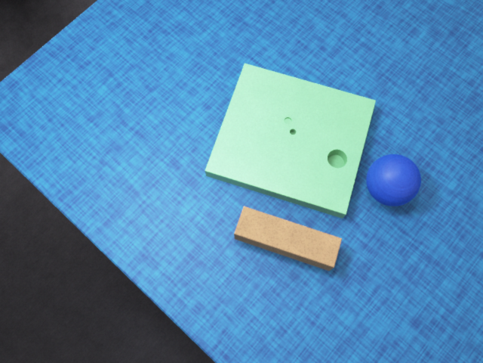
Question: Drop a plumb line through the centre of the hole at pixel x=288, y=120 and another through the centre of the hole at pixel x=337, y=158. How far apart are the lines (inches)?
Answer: 3.3

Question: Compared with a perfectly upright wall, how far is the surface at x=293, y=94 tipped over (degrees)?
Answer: 90

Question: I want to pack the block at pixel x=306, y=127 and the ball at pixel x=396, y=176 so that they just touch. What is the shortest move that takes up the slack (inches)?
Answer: 0.5

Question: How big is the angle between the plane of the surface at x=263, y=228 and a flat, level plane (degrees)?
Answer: 0

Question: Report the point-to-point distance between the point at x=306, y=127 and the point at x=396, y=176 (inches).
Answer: 5.4

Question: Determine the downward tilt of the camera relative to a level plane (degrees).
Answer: 72

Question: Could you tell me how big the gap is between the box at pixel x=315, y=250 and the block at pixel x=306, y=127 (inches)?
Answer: 1.3

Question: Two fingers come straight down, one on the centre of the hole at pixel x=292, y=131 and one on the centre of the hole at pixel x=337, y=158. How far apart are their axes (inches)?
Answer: 2.7

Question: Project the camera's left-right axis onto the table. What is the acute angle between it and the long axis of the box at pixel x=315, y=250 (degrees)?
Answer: 19

